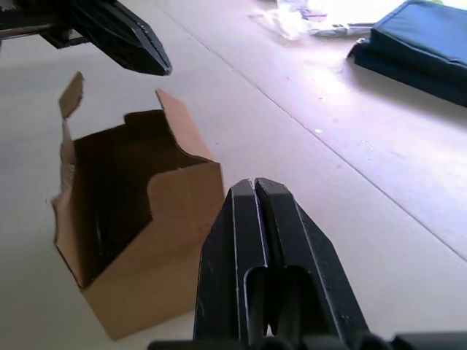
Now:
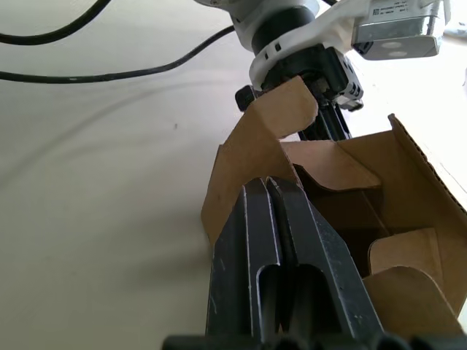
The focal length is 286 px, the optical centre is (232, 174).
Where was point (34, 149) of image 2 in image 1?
out of view
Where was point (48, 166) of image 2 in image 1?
out of view
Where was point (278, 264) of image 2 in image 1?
on the gripper
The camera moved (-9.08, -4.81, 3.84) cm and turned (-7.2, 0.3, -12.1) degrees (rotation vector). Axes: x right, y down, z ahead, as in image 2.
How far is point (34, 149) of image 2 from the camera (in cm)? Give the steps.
Same point in image 1: out of view, so can't triangulate
Depth by eye: about 17.8 cm
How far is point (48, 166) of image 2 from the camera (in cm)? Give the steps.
Same point in image 1: out of view, so can't triangulate
Depth by eye: about 17.4 cm
